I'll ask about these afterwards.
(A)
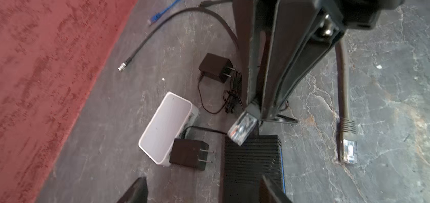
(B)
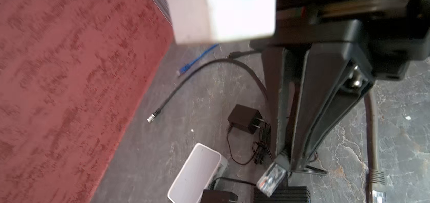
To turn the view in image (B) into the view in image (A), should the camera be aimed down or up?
down
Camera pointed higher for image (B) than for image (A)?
yes
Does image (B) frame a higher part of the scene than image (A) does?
yes
